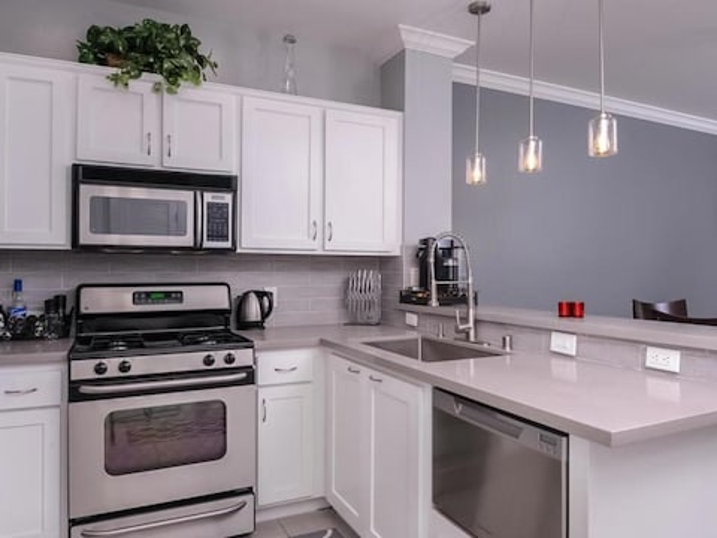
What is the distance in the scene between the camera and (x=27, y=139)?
2435 mm

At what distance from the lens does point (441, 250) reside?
3.08 meters

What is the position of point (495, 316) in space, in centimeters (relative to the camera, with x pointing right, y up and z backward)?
(62, -21, -235)

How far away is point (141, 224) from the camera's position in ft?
8.40

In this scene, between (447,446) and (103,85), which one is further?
(103,85)

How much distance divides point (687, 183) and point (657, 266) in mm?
903

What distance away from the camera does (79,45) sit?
2.61 meters

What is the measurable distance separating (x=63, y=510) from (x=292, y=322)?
1483mm

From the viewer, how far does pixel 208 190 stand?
267 cm

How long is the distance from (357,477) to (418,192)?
1.72 metres

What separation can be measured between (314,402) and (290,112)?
5.15 ft

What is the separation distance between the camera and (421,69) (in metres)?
3.20

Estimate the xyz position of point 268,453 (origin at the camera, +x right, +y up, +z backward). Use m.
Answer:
(-0.44, -0.90, -2.56)

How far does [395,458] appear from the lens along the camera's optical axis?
197 cm

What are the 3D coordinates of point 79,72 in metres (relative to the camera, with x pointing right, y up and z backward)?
(-1.30, 0.92, -2.51)

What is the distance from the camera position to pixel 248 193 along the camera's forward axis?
2843 millimetres

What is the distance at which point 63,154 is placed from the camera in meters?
2.49

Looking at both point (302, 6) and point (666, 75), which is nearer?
point (302, 6)

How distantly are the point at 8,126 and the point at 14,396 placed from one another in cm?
119

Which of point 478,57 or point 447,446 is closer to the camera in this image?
point 447,446

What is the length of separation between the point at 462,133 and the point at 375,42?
894 millimetres

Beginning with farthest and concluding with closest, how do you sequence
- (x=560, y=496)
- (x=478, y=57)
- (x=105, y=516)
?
1. (x=478, y=57)
2. (x=105, y=516)
3. (x=560, y=496)

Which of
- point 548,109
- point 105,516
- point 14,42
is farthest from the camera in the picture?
point 548,109
